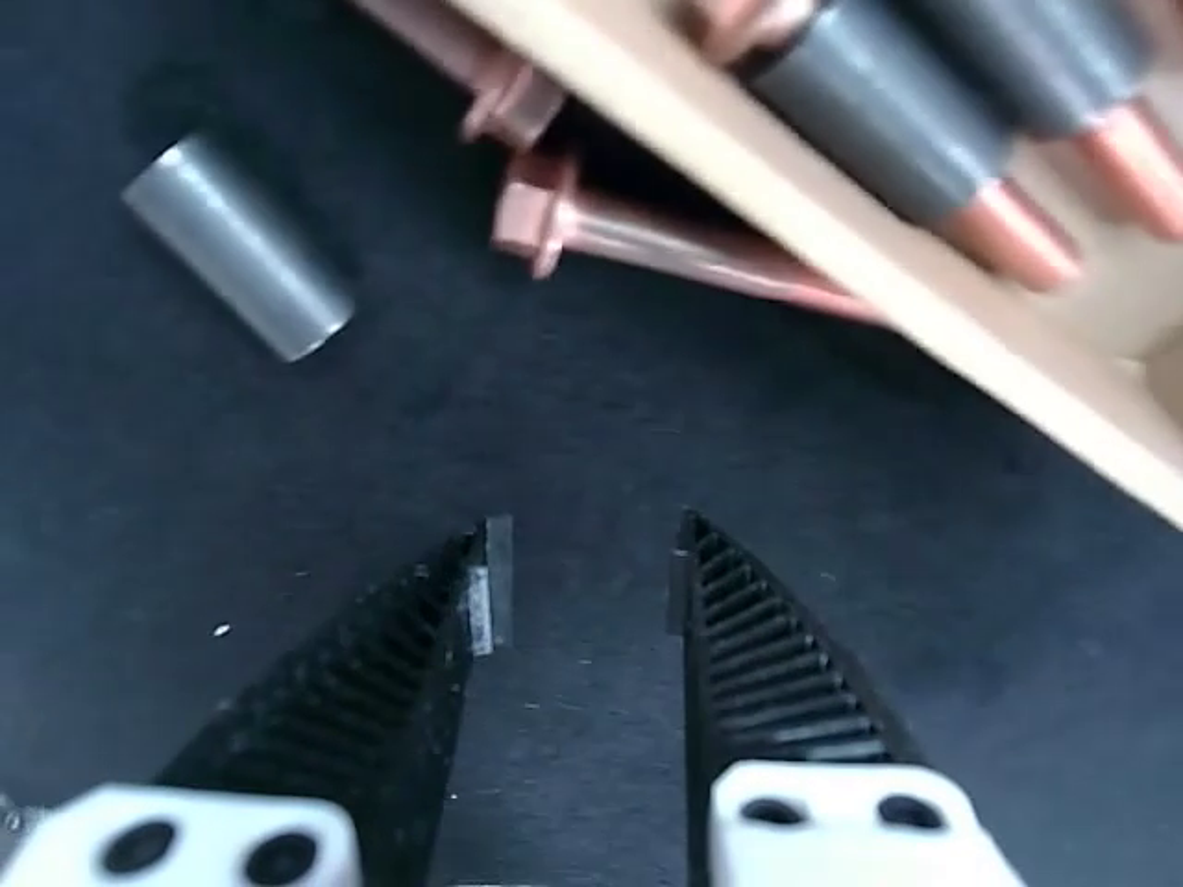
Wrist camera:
How far would I have to move to get from the black cloth at (x=612, y=425) to the loose sleeve at (x=237, y=248) in a straight line? -> About 0.069 metres, straight-line.
the loose sleeve at (x=237, y=248), width -> Approximately 0.017 metres.
What's the distance to the black cloth at (x=612, y=425) from the camera position? -> 0.151 metres or so.
